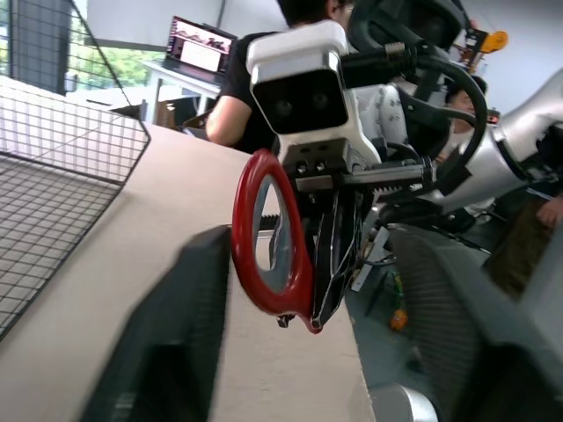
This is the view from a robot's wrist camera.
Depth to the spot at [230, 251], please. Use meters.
0.088 m
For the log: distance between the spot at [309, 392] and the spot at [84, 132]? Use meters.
0.480 m
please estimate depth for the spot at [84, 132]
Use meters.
0.513 m
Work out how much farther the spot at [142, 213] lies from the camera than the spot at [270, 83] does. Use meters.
0.220 m
